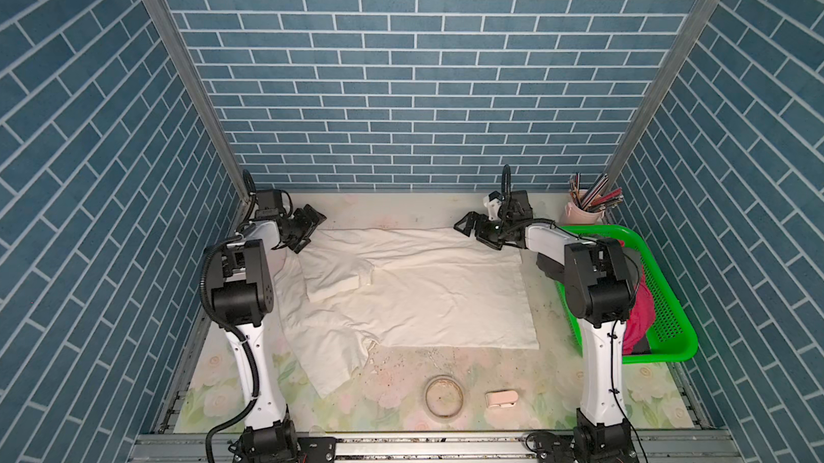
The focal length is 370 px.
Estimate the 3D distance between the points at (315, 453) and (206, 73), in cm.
92.8
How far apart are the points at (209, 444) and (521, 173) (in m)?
1.071
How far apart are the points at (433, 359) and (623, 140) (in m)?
0.848
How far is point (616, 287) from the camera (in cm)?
61.9
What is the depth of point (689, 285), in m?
0.889
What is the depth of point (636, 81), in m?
0.976
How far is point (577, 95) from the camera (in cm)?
100.8
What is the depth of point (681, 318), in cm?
86.3
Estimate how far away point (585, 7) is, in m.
0.841
